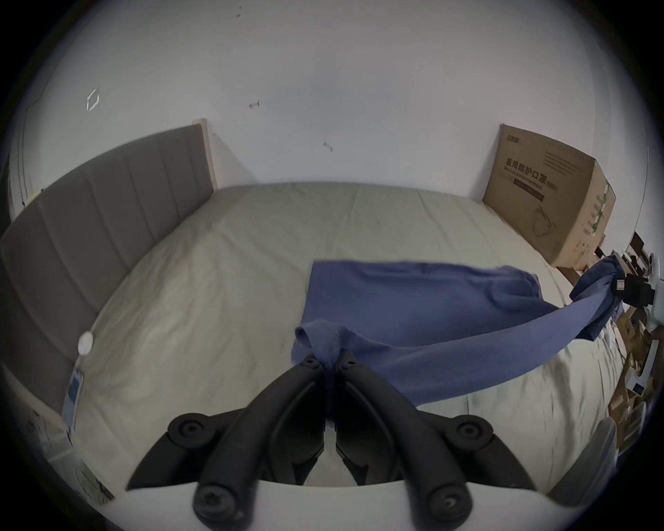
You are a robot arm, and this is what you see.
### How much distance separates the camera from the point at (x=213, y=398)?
Its depth is about 19.3 cm.

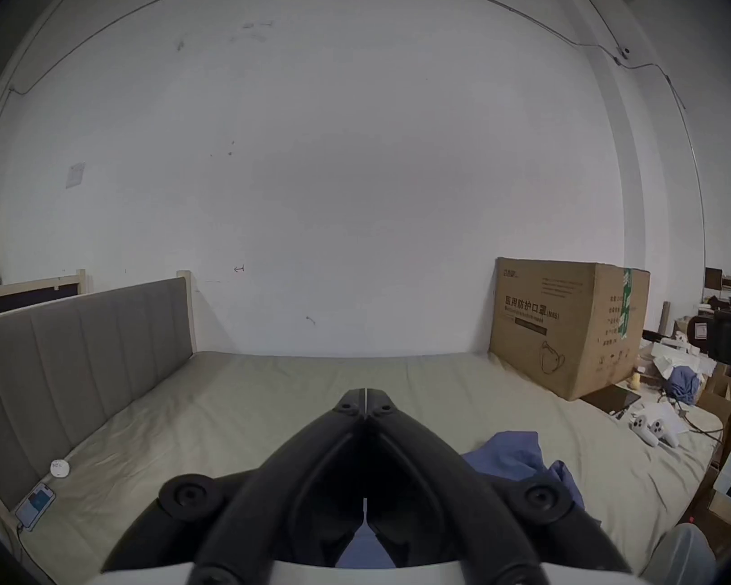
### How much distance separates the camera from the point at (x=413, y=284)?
Its depth is about 117.8 cm.

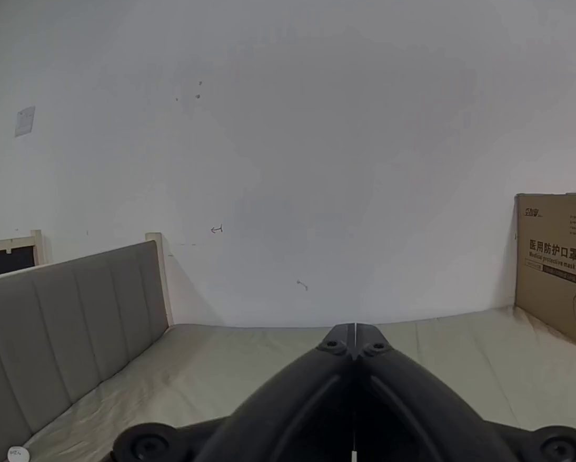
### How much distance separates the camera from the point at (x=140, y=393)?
Its depth is about 71.1 cm.

